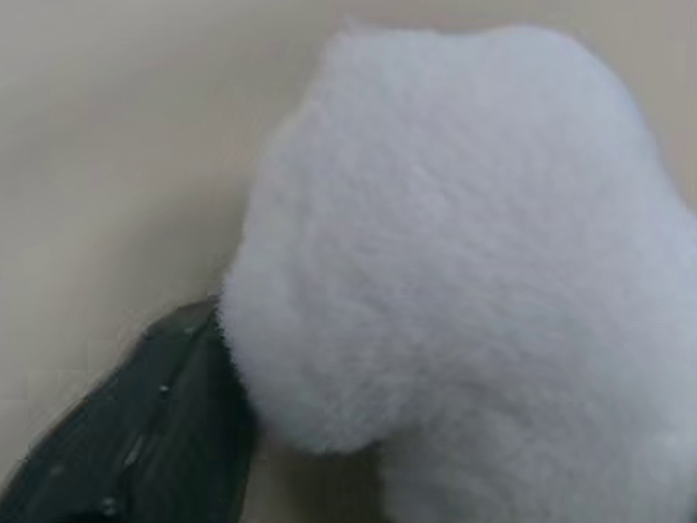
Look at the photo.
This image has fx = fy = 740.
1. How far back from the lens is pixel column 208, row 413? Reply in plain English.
7.7 centimetres or so.
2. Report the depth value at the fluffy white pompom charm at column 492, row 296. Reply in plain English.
About 6.8 centimetres from the camera.
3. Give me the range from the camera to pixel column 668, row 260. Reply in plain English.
7.1 centimetres from the camera.
